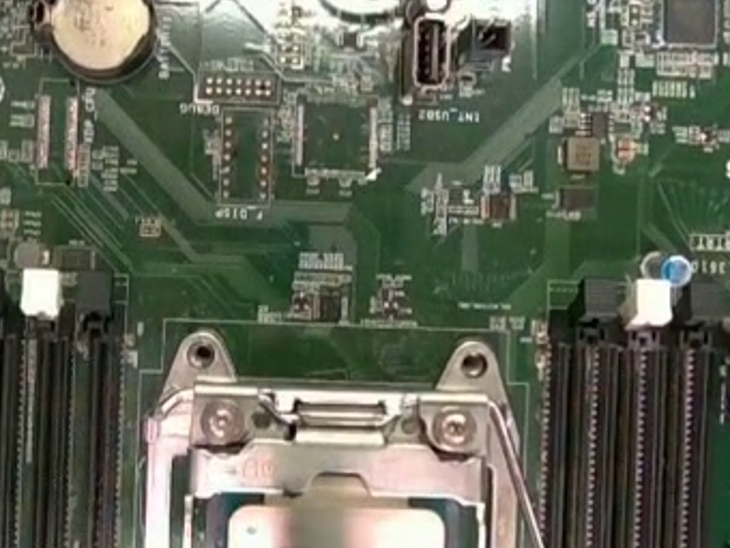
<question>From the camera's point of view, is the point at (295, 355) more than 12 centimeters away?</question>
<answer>Yep</answer>
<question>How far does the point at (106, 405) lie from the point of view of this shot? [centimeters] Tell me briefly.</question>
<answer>Depth: 16.7 centimeters.</answer>
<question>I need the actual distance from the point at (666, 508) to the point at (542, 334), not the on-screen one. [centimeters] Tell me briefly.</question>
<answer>They're about 4.3 centimeters apart.</answer>
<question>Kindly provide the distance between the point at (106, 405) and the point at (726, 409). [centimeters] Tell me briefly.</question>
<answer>The distance is about 12.3 centimeters.</answer>
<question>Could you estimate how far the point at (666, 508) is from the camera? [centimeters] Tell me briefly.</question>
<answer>Somewhere near 18.1 centimeters.</answer>
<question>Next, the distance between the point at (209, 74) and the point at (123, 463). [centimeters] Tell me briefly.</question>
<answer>8.1 centimeters or so.</answer>
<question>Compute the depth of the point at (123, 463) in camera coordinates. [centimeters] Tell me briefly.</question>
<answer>It's 16.8 centimeters away.</answer>
